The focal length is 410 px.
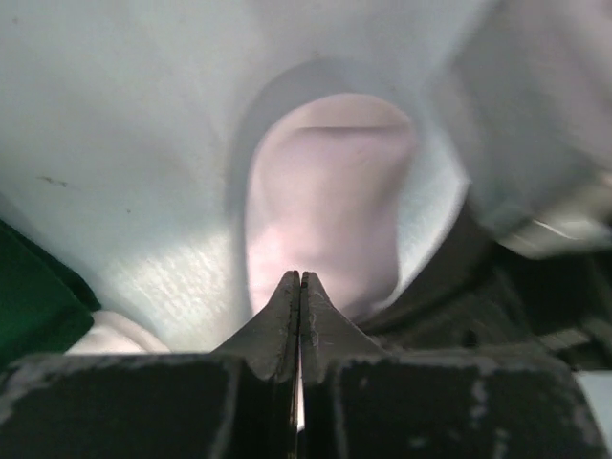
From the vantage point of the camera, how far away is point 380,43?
0.177 m

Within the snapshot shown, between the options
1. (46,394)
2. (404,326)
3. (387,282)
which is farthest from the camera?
(387,282)

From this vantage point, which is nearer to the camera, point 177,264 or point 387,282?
point 177,264

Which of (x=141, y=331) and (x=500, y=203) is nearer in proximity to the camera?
(x=500, y=203)

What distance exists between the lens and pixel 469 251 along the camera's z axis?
13.3 centimetres

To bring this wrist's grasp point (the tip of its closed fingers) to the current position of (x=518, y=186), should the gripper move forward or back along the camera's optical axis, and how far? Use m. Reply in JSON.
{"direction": "back", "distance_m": 0.081}

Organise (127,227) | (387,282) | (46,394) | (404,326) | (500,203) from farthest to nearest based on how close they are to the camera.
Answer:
(387,282)
(404,326)
(127,227)
(500,203)
(46,394)

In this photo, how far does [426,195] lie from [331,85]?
86mm

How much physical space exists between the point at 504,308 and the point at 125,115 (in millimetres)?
135

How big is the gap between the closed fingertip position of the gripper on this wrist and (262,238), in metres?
0.036

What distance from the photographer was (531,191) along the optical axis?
0.066 meters

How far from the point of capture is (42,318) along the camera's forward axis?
126mm

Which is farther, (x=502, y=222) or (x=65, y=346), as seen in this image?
(x=65, y=346)

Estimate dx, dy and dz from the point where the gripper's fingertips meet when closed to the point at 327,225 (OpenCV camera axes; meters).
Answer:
(0.012, -0.020, 0.038)

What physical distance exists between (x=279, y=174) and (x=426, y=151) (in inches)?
3.34

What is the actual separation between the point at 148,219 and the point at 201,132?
3.8 cm

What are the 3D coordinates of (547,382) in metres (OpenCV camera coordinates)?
(0.019, 0.012, 0.032)

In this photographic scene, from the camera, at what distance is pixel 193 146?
0.153m

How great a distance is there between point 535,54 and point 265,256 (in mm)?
135

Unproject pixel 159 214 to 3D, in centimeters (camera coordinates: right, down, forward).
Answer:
(-5.6, -0.6, 15.5)

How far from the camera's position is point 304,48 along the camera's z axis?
0.161 m

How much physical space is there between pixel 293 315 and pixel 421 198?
141mm

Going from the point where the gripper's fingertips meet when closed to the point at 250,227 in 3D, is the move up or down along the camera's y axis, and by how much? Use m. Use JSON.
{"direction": "up", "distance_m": 0.019}

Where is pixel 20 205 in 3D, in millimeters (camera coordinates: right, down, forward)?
(-93, -8, 132)

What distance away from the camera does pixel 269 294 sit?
189 millimetres

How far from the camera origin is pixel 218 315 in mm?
183

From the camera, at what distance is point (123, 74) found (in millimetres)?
134
